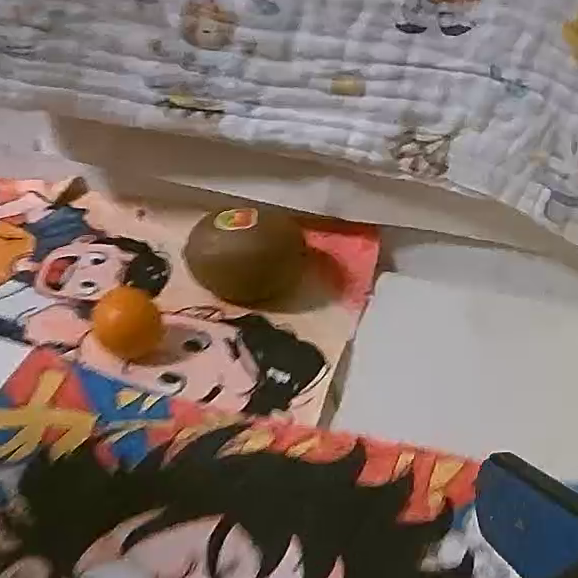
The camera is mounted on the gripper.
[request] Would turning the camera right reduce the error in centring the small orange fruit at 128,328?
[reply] no
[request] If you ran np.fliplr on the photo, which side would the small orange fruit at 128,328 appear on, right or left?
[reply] right
